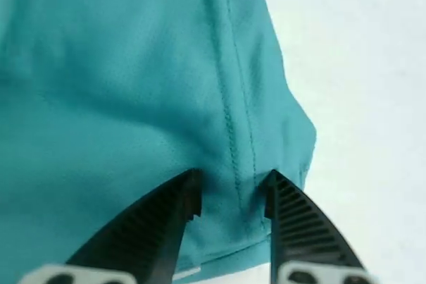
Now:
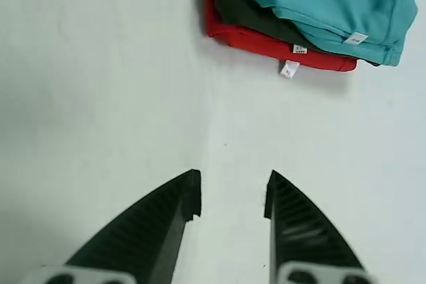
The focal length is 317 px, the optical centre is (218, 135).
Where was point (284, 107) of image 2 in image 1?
out of view
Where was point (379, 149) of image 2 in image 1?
out of view
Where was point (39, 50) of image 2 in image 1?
out of view
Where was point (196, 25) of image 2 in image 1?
out of view
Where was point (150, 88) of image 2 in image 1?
out of view
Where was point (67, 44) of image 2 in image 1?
out of view
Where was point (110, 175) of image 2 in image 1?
out of view
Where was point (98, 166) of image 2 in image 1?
out of view
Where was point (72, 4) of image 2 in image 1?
out of view
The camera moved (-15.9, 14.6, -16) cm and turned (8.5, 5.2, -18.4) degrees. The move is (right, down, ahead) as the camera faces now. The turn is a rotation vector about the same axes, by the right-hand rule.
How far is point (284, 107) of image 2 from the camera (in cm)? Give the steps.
In image 1: out of view, so can't triangulate
Depth ≈ 30.6 cm
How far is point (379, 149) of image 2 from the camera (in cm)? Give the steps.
In image 1: out of view, so can't triangulate
Depth ≈ 33.6 cm
